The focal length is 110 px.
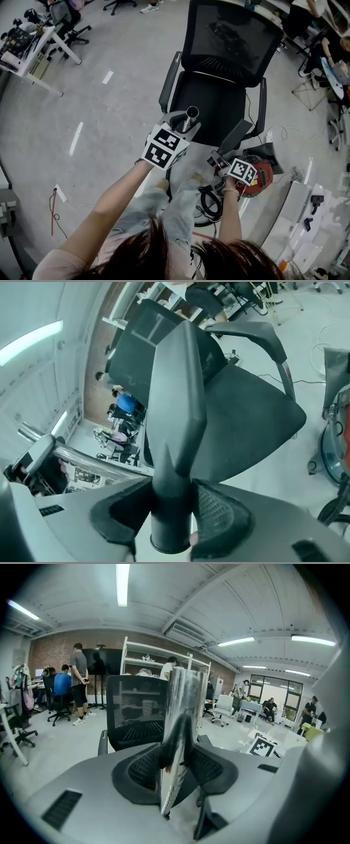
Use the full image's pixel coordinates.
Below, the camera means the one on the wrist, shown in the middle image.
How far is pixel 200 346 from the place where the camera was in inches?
16.17

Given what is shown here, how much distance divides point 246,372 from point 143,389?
1.715 ft

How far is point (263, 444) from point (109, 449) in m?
2.537

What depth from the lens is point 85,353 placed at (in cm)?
224.8

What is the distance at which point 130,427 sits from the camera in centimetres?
383.5

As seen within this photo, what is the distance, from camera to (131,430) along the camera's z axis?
3893 millimetres

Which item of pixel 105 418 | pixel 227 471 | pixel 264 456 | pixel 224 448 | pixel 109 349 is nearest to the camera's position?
pixel 264 456

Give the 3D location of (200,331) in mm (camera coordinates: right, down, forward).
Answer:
(109, -376, 365)

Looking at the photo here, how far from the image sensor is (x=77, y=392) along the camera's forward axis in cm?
324.3

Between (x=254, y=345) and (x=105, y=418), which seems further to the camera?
(x=105, y=418)

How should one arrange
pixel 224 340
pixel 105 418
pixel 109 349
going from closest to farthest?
pixel 224 340 < pixel 109 349 < pixel 105 418

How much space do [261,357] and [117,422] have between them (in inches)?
168.34

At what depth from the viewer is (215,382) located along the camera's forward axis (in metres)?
0.525

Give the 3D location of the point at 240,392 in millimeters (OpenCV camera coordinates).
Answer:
(260, -118, 382)

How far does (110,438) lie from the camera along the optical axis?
6.620 ft

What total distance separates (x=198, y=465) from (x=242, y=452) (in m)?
0.188

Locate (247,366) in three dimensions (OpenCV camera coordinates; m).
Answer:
(0.750, -0.579, 0.924)

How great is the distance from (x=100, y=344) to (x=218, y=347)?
334.1 cm

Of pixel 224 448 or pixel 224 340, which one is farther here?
pixel 224 340

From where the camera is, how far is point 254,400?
0.321m

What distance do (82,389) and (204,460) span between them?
466.0 centimetres

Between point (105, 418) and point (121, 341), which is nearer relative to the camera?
point (121, 341)

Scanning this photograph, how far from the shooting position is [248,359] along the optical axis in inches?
37.17
